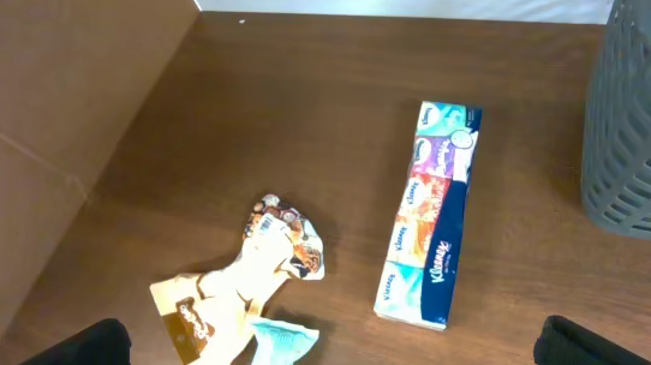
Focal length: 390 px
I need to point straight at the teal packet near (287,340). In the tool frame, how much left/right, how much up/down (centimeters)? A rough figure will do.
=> left: 7 cm, down: 24 cm
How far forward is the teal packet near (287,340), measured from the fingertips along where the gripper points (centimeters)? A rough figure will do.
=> 24 cm
